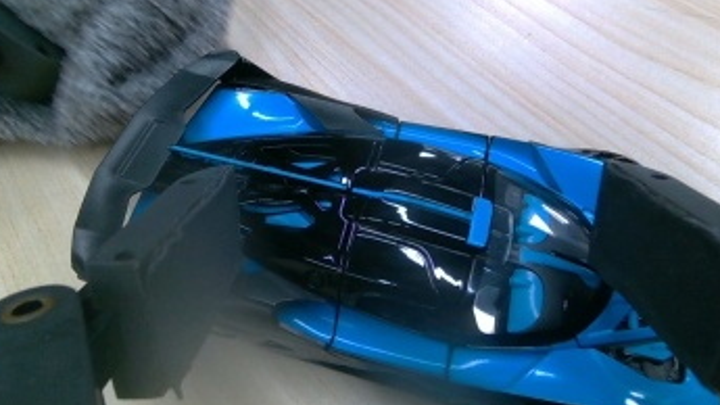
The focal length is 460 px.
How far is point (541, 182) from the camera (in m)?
0.10
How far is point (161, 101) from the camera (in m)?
0.12
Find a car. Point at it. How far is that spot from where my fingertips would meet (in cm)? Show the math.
Where the fingertips would meet: pixel (413, 188), depth ~ 11.2 cm
Car: pixel (418, 274), depth ~ 9.7 cm
Forward = object depth - fingertip depth = 9.7 - 11.2 = -1.5 cm
Right of the fingertips ~ 0.0 cm
Down from the fingertips ~ 1.7 cm
Total distance = sqrt(forward**2 + right**2 + down**2) = sqrt((-1.5)**2 + 0.0**2 + 1.7**2) = 2.3 cm
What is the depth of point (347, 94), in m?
0.16
